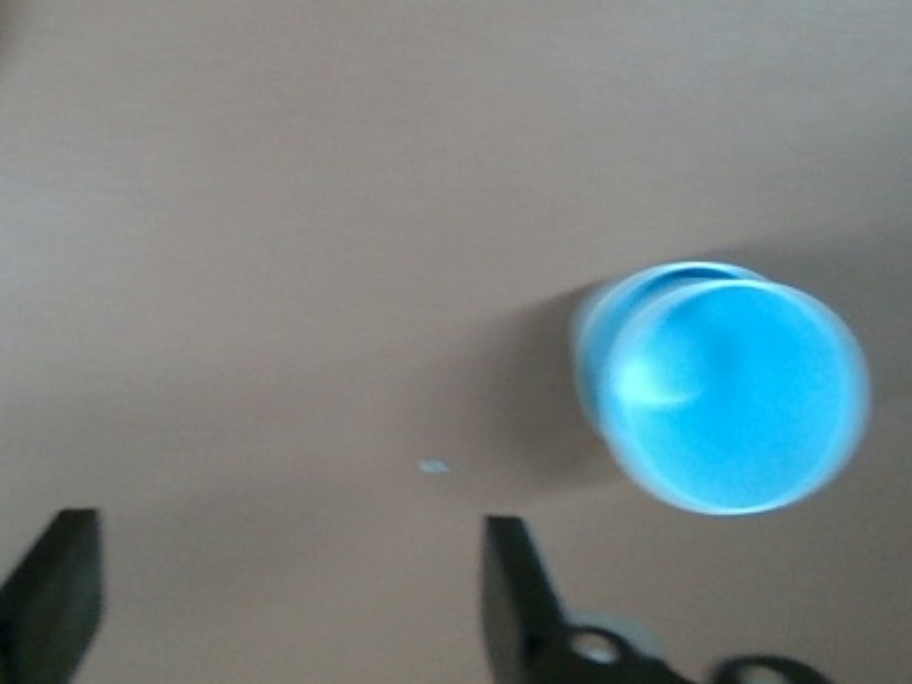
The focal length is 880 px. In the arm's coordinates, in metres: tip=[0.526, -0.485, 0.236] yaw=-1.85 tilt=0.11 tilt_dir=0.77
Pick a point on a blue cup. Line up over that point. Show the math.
Blue cup: pixel (723, 380)
Going straight down, the gripper lands at: (374, 365)
Error right in the image ≈ 0.145 m
Error up in the image ≈ 0.000 m
Image right, in the arm's axes = (cos(yaw), sin(yaw)) = (cos(-1.85), sin(-1.85)) = (-0.276, -0.961)
Image up, in the arm's axes = (-sin(yaw), cos(yaw)) = (0.961, -0.276)
Move = error right × image right + error up × image up = 0.145 × (-0.276, -0.961) + 0.000 × (0.961, -0.276) = (-0.040, -0.139) m
Target = tip + move = (0.526, -0.485) + (-0.040, -0.139) = (0.486, -0.624) m
Length of the move = √((-0.040)² + (-0.139)²) = 0.145 m
Lined up to begin with (within 0.02 m)? 0.145 ≥ 0.02, so no
